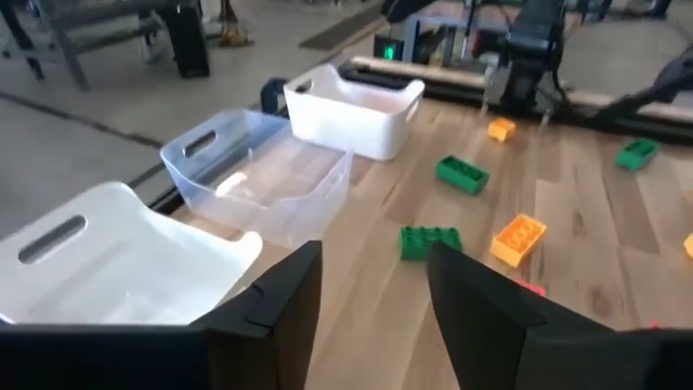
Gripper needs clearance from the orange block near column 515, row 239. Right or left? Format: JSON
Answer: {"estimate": "left"}
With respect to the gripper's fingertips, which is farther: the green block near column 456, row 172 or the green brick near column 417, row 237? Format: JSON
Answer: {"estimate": "green block"}
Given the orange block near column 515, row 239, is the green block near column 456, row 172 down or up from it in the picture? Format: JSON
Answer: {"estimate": "up"}
